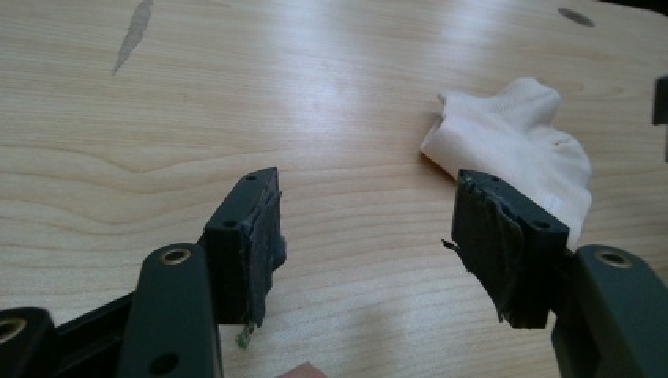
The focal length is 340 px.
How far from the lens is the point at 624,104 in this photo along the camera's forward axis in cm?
28.9

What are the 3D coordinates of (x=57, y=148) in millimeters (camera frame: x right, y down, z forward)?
(-110, -16, 135)

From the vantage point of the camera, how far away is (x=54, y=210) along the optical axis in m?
0.119

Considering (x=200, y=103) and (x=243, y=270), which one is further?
(x=200, y=103)

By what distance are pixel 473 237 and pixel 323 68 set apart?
0.531 feet

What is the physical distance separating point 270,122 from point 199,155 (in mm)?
41

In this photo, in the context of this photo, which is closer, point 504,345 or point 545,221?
point 545,221

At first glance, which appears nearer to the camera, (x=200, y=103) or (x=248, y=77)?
(x=200, y=103)

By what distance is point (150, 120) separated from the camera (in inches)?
6.13

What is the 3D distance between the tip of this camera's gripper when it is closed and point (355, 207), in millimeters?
37

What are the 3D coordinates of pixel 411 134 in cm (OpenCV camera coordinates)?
(4.4, -3.1, 19.4)

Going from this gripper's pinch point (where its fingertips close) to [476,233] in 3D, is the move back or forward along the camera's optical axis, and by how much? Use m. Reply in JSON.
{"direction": "back", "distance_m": 0.026}

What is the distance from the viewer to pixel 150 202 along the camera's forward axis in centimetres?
12.9

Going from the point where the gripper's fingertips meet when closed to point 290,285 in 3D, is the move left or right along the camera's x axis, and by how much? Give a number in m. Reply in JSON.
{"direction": "left", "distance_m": 0.025}

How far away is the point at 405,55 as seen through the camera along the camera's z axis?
254 millimetres

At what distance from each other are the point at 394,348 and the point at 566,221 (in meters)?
0.104

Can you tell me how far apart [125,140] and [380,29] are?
0.691 feet

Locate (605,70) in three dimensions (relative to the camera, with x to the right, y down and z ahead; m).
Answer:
(0.266, -0.117, 0.332)

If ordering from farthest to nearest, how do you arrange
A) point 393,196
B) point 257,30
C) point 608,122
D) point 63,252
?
point 608,122, point 257,30, point 393,196, point 63,252

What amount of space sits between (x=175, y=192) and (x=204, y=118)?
4.6cm

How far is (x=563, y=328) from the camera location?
66 millimetres

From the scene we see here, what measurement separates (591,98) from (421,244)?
24.4 cm

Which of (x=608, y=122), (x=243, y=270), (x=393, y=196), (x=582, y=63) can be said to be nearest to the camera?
(x=243, y=270)

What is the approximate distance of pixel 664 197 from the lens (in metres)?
0.211

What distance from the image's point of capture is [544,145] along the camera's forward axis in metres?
0.189

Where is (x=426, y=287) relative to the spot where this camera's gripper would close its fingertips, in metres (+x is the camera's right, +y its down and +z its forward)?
(0.026, 0.031, 0.020)

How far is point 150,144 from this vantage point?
147 millimetres
